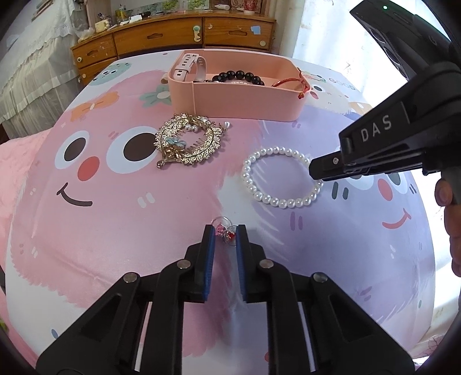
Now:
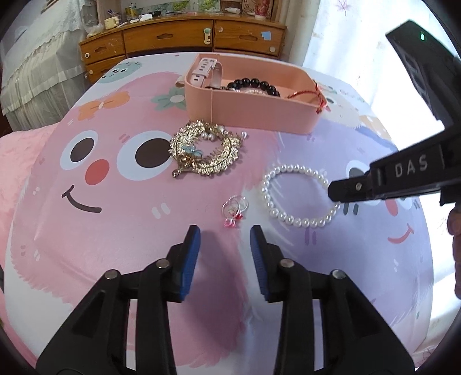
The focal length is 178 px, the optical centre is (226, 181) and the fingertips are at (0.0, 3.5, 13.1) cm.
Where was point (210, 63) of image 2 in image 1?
[192, 57]
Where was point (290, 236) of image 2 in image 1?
[275, 221]
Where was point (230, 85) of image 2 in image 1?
[215, 78]
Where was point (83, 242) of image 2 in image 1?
[75, 235]
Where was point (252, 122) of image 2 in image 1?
[235, 112]
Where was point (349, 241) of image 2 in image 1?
[339, 225]
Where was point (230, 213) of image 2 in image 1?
[212, 199]
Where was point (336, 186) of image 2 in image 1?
[316, 163]
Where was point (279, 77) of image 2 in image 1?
[264, 67]
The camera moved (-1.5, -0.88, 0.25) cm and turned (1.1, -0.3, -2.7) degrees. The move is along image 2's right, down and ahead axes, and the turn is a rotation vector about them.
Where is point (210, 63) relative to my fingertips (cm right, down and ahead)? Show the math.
In image 1: (192, 57)
Lens distortion: too large to triangulate
Estimated depth: about 18.1 cm
Right of the camera: about -1.9 cm
Down from the camera: about -14.4 cm
From the fingertips = (right, down, depth) - fingertips = (-1.9, -14.4, 18.1) - (0.0, 3.5, 13.1) = (-1.9, -17.9, 5.0) cm
Between the fingers? no
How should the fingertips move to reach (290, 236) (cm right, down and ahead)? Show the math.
In image 1: (275, 221)
Lens distortion: too large to triangulate
Estimated depth: about 13.8 cm
Right of the camera: about 5.4 cm
Down from the camera: about 4.7 cm
From the fingertips = (right, down, depth) - fingertips = (5.4, 4.7, 13.8) - (0.0, 3.5, 13.1) = (5.4, 1.2, 0.7) cm
Between the fingers? no
